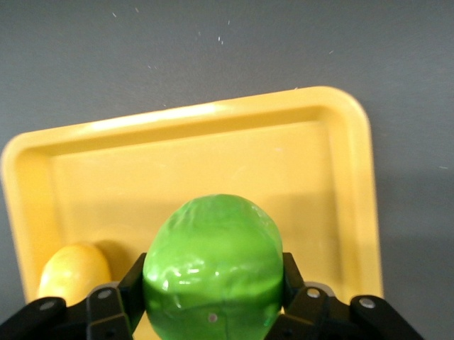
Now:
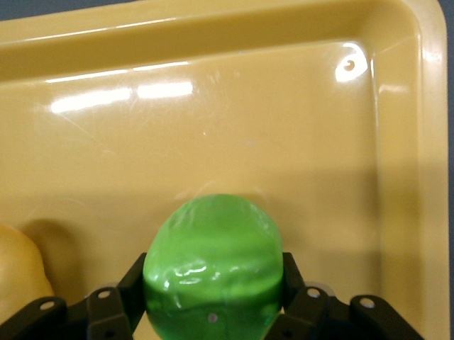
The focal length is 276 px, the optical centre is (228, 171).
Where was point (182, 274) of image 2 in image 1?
moved
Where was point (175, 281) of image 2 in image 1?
moved
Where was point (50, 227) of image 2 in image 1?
[111, 247]
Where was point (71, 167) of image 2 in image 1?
[124, 208]
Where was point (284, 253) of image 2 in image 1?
on the gripper
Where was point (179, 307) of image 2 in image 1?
moved
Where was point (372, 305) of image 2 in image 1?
on the gripper
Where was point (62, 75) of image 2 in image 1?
[118, 147]
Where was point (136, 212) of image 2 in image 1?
hidden
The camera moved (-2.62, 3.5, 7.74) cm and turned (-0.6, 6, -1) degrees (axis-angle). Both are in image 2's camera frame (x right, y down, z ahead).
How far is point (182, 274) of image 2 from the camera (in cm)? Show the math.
Same point in image 1: it moved, so can't triangulate
Depth by eye ≈ 11.3 cm
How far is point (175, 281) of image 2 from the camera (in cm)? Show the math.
Same point in image 1: it moved, so can't triangulate
Depth by eye ≈ 11.2 cm
